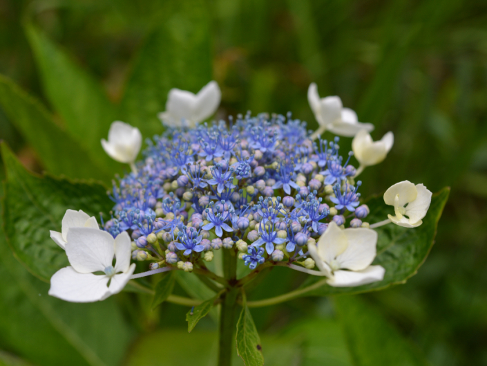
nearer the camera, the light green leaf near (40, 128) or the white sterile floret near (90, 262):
the white sterile floret
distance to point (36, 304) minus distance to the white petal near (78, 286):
0.117 m
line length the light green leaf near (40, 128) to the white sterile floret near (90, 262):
0.116 m
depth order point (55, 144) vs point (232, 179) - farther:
point (55, 144)
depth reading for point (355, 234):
0.187 m
